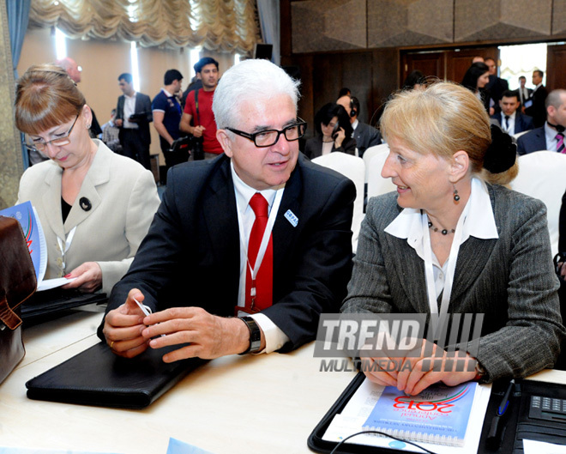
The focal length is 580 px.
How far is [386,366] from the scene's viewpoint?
1170 mm

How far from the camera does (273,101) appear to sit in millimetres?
1676

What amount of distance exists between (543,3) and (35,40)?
25.0 ft

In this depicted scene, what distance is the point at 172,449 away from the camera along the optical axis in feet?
3.08

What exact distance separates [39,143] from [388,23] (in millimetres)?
9302

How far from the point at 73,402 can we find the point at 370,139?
5059mm

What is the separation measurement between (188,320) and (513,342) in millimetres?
714

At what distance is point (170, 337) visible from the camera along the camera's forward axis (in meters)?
1.26

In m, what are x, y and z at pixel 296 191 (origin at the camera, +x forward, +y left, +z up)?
(1.75, -0.04, 0.11)

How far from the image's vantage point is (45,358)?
1.42 metres

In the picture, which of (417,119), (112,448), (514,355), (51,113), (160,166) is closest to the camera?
(112,448)

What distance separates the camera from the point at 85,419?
111 centimetres

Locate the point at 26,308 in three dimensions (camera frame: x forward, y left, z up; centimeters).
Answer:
(158, 71, -22)

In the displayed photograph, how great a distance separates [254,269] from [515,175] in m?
0.80

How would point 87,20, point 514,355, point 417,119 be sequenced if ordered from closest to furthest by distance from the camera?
point 514,355 → point 417,119 → point 87,20

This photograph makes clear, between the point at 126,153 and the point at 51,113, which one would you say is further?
the point at 126,153

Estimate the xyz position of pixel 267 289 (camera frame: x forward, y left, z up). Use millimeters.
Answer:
(1740, 45, -189)

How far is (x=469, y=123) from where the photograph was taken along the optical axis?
1442 millimetres

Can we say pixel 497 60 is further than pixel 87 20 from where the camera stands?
Yes

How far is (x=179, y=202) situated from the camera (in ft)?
5.85

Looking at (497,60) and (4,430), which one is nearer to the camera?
(4,430)

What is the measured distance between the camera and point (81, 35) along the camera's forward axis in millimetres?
7500

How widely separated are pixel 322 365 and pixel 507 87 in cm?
741
